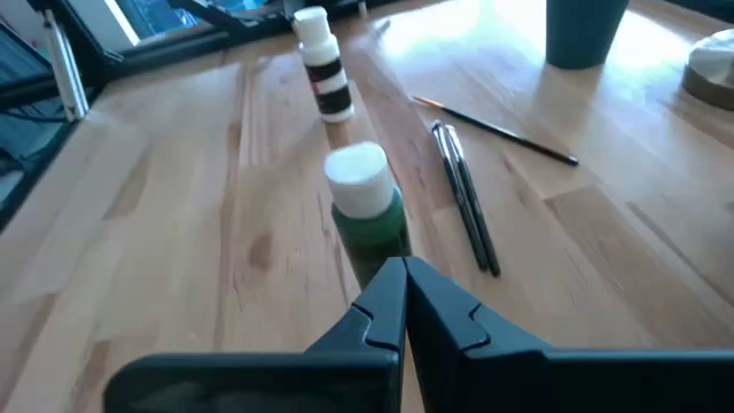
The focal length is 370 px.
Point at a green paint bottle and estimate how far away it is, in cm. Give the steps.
Pixel: (368, 208)
Endpoints: (336, 224), (401, 199)
Size in the image = sqrt((401 - 336)^2 + (224 - 199)^2) = 70 px
Real size ≈ 3.2 cm
Depth = focal length * real size / size in the image = 370 * 3.2 / 70 = 16.9 cm
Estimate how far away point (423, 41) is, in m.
0.46
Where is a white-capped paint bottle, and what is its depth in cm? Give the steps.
Pixel: (317, 46)
Endpoints: (306, 70), (340, 59)
Size in the image = sqrt((340 - 306)^2 + (70 - 59)^2) = 36 px
Real size ≈ 3.2 cm
Depth = focal length * real size / size in the image = 370 * 3.2 / 36 = 32.9 cm
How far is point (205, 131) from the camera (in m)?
0.41
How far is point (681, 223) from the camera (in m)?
0.22
